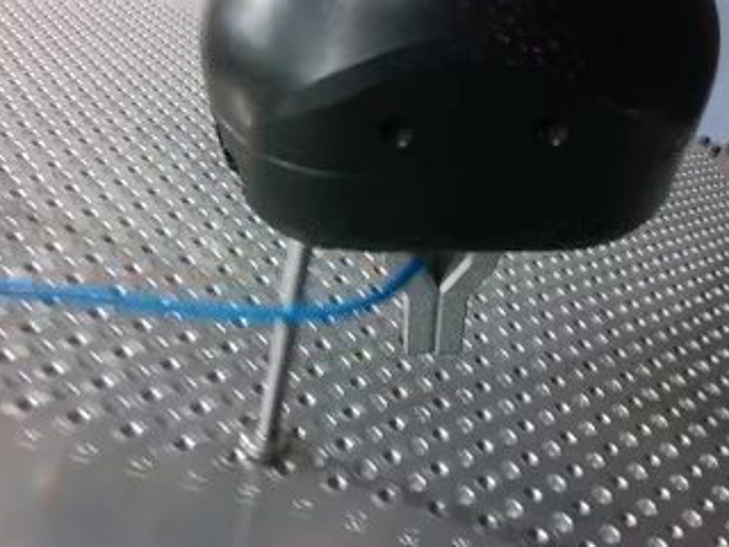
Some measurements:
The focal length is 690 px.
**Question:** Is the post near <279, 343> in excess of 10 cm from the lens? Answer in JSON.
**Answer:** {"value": true}

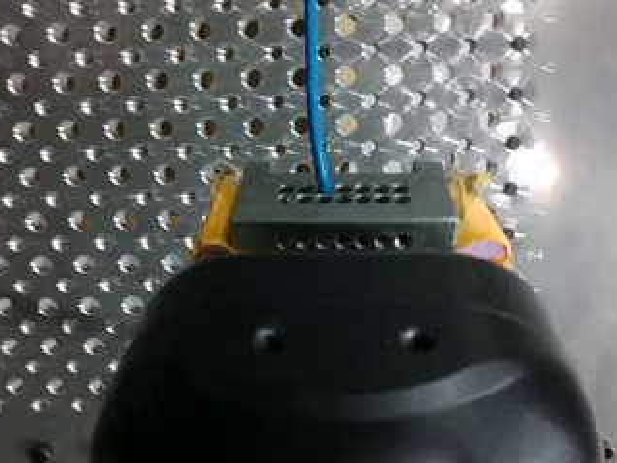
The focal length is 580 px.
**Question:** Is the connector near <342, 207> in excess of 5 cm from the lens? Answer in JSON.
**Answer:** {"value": true}

